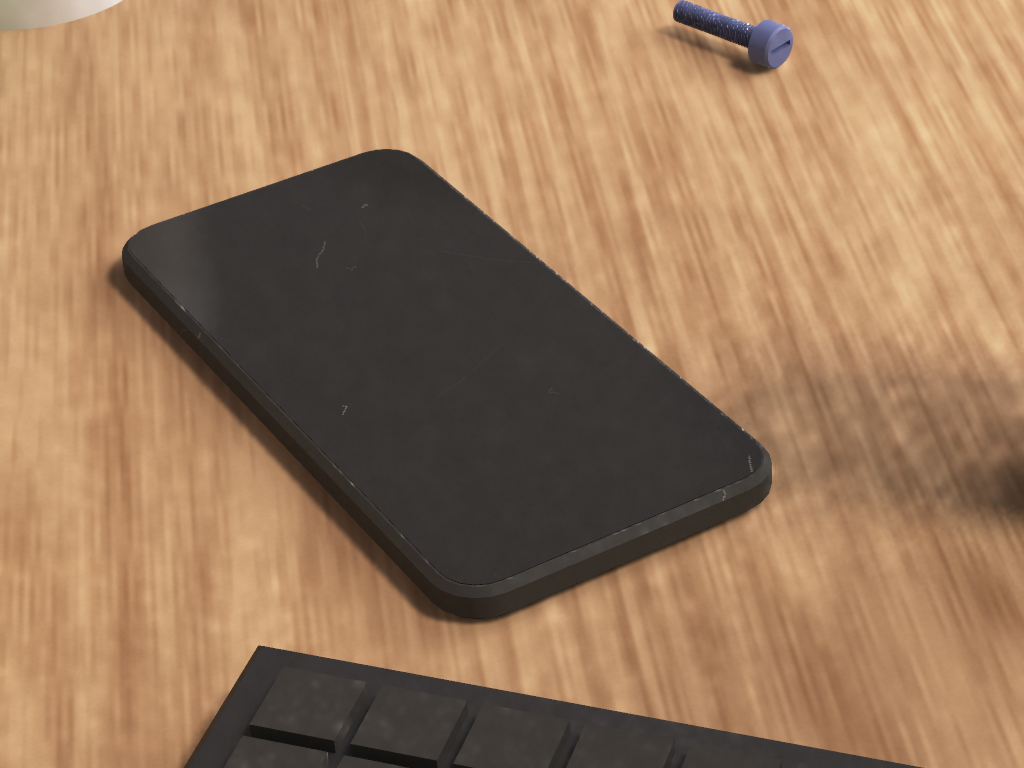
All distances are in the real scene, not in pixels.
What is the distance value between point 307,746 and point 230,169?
226 millimetres

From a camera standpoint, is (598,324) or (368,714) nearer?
(368,714)

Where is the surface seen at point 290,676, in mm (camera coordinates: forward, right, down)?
(509, -40, 52)

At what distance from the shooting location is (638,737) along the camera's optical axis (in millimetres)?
491

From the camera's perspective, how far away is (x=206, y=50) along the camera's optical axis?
2.428ft

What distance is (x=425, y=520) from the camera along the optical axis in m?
0.56

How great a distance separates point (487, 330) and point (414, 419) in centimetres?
3.5

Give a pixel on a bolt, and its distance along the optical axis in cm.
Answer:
(758, 39), 71.2 cm

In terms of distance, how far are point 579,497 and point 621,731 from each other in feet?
0.26

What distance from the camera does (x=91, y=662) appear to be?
1.775ft

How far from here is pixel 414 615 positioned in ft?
1.80

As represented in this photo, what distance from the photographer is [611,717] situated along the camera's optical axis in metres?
0.50

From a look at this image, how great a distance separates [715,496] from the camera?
562 mm

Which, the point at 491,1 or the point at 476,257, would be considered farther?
the point at 491,1

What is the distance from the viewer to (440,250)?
0.64 m

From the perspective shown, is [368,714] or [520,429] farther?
[520,429]

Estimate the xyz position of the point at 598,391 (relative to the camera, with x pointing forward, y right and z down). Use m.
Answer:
(0.592, 0.018, 0.002)

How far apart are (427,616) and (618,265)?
0.13 m
